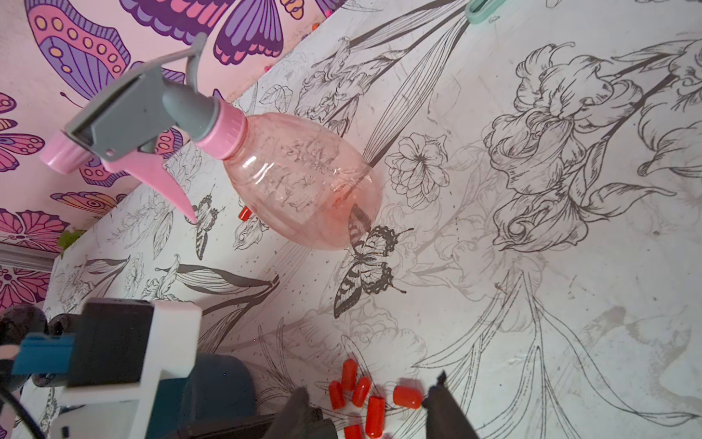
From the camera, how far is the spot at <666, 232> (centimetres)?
~16.1 cm
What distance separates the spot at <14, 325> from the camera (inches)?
~16.8 in
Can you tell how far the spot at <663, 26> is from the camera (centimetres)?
~18.8 cm
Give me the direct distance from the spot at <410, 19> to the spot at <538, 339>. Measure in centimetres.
~28.6 cm
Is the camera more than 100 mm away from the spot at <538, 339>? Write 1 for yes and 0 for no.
1
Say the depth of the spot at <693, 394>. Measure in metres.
~0.139 m
